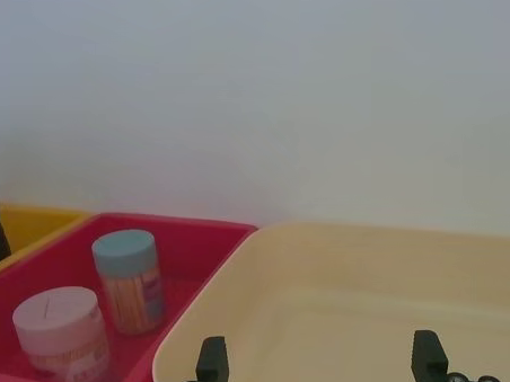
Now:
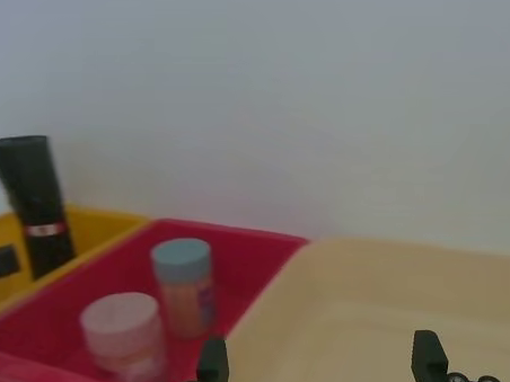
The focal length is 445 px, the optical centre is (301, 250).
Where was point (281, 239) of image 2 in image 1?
[229, 227]
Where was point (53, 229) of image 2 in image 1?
out of view
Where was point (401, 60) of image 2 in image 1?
[341, 40]
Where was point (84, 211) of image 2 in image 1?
[17, 206]
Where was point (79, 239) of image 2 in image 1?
[12, 236]
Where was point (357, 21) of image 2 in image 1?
[295, 1]
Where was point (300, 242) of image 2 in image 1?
[250, 229]
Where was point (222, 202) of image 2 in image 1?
[167, 191]
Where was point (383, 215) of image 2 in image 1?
[330, 199]
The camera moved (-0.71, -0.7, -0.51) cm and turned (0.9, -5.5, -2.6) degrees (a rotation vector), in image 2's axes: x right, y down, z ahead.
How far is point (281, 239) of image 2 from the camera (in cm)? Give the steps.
In image 1: (229, 227)
Lens distortion: small
Corrected for the turn = (229, 227) rotated by (-0.9, 5.5, 2.6) degrees = (273, 232)
Shift in x = 273 - 281 = -8 px, too small to triangulate
Estimated depth: about 42.5 cm
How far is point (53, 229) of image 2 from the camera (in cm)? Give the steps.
In image 1: out of view, so can't triangulate
Estimated depth: about 43.4 cm
